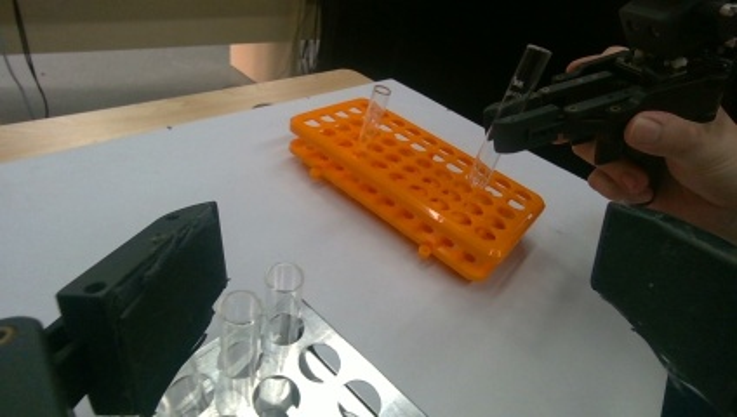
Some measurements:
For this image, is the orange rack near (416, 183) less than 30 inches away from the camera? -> yep
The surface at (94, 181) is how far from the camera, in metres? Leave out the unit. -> 0.325
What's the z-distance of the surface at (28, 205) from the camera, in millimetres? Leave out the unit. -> 290
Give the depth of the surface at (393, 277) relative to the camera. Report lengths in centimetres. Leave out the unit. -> 31.3
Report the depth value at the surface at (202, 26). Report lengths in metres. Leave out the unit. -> 1.516
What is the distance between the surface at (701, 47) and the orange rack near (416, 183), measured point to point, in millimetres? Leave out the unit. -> 205
